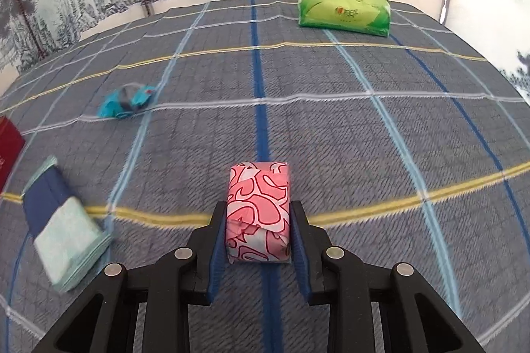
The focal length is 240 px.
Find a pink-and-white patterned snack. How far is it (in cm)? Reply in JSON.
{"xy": [259, 187], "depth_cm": 11.6}
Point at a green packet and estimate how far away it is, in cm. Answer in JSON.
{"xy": [327, 5], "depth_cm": 27.3}
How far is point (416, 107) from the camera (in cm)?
17.9
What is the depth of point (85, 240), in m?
0.108
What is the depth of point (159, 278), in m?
0.062
